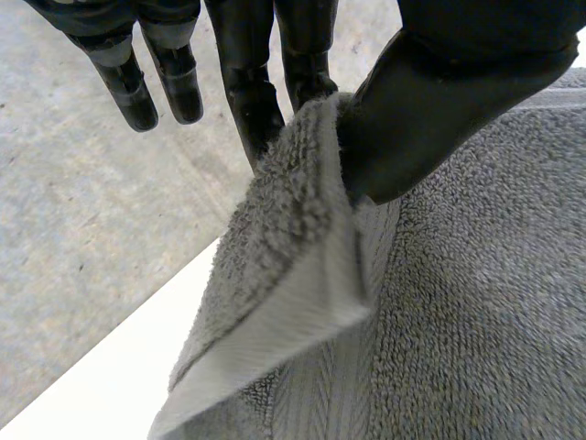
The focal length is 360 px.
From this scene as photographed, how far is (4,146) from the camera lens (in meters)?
0.46

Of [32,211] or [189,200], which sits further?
[189,200]

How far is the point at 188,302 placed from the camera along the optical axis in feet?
1.46

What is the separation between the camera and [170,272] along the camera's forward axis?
567 millimetres

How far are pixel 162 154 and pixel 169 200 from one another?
0.07 metres

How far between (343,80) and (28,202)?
1.851 feet

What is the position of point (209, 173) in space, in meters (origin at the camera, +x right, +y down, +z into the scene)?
(-0.138, -0.081, 0.587)

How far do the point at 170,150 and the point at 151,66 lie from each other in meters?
0.13

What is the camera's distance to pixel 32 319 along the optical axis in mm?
484

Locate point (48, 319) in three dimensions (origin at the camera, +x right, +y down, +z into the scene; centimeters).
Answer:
(-33.9, 13.3, 49.3)

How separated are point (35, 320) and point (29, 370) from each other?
69 mm

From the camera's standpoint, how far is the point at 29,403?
1.594 feet

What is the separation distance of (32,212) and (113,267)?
126mm

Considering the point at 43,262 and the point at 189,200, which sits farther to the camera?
the point at 189,200

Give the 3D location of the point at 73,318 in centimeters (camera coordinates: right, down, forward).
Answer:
(-31.3, 13.6, 50.7)

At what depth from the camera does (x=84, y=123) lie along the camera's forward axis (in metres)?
0.50

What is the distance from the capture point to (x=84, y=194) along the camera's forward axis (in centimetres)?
50.4

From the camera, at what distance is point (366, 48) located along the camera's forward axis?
0.72 metres

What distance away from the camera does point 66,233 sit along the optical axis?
497 mm

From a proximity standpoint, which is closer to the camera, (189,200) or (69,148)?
(69,148)

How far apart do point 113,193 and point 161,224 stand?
80 millimetres
